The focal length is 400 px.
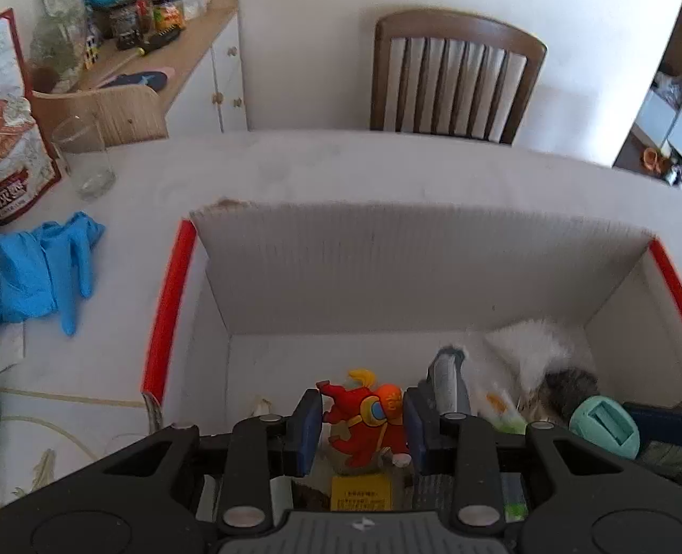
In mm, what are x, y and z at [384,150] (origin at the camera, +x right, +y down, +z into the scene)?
(45, -137, 417)

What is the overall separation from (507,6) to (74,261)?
110.9cm

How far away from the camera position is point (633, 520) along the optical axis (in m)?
0.04

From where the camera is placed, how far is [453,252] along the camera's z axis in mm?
216

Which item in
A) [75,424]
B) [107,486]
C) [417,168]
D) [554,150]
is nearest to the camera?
[107,486]

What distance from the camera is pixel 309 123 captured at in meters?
1.10

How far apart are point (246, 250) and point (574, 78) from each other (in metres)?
1.25

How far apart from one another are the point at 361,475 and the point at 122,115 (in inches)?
18.35

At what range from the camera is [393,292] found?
241 mm

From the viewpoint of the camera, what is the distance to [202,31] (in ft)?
2.14

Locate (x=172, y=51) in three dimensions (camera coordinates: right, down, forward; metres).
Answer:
(-0.296, -0.396, 0.574)

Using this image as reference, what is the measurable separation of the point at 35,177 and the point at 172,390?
1.252 feet

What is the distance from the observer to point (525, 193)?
0.39m

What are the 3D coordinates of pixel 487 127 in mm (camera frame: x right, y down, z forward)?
(413, -434, 1039)

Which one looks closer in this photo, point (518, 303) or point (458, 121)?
point (518, 303)

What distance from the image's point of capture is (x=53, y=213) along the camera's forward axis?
35.1 centimetres

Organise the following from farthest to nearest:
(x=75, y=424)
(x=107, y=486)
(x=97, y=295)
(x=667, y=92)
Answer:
(x=667, y=92)
(x=97, y=295)
(x=75, y=424)
(x=107, y=486)

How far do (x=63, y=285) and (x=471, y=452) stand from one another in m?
0.31

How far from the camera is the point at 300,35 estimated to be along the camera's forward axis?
89.4 cm

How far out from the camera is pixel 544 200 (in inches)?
15.12

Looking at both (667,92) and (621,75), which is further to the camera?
(667,92)

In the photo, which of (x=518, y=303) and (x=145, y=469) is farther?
(x=518, y=303)

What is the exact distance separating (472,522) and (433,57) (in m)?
1.07
